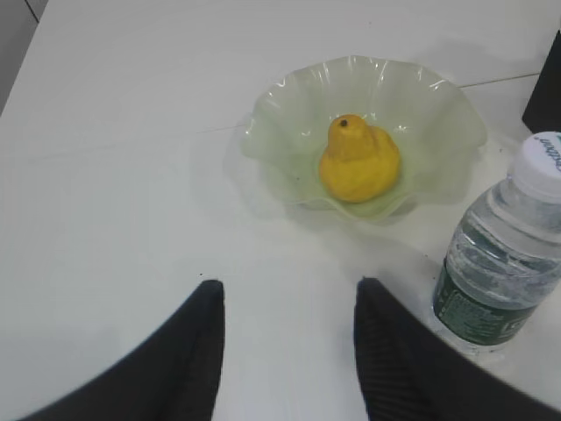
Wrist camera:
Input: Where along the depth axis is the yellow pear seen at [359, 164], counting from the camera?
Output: Roughly 14.5 in from the viewpoint.
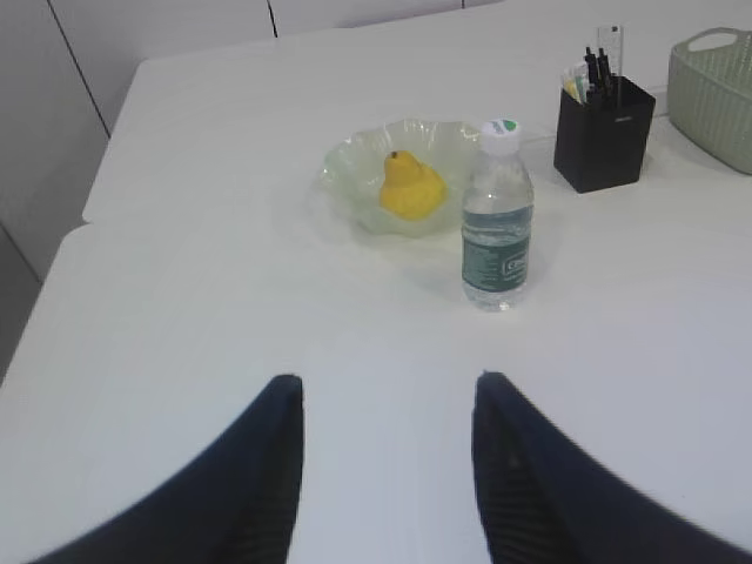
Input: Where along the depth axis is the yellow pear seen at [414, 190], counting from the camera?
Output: Roughly 24.3 in from the viewpoint.
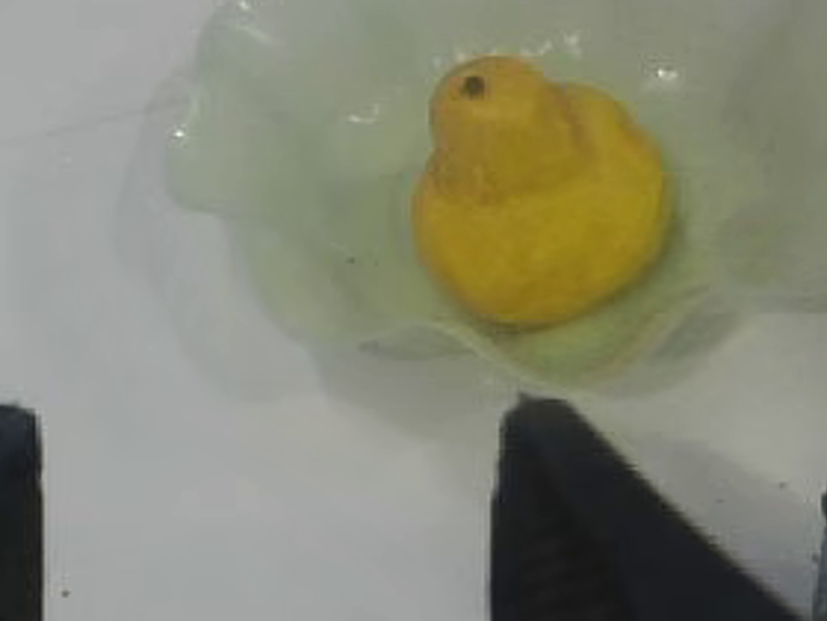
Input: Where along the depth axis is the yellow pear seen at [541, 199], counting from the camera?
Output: Roughly 15.7 in from the viewpoint.
